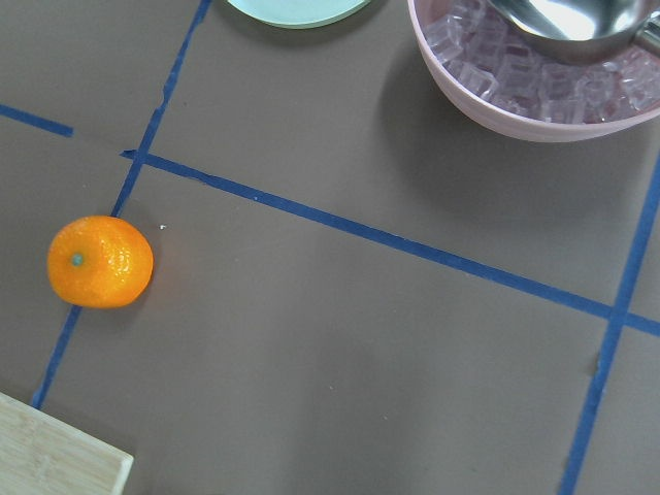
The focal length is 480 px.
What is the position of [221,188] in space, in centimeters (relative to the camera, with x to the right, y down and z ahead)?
(-9.3, -4.9, 40.2)

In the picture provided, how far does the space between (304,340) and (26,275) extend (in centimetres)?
25.4

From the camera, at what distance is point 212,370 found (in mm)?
380

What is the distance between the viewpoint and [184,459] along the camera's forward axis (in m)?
0.372

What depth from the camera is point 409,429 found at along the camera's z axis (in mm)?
352

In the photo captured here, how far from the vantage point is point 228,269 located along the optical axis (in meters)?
0.390

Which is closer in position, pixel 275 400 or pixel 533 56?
pixel 533 56

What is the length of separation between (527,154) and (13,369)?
1.504 feet

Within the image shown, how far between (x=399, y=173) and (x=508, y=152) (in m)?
0.086

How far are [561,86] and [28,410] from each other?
477mm

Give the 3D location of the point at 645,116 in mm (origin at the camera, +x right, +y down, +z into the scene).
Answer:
(180, -75, 273)

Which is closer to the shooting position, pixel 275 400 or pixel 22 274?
pixel 275 400

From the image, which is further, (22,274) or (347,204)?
(22,274)

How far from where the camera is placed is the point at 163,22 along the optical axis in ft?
1.424

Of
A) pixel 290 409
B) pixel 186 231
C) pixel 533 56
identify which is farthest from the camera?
pixel 186 231

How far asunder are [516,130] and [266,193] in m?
0.197

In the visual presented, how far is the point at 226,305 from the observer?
38.6 cm

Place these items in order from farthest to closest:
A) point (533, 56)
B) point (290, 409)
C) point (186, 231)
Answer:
point (186, 231) → point (290, 409) → point (533, 56)

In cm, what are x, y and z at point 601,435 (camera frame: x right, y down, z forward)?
(19.0, 13.3, 33.3)

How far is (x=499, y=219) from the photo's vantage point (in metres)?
0.365

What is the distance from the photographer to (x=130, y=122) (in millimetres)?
423

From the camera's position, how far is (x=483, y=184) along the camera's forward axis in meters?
0.371

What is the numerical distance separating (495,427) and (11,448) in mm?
382
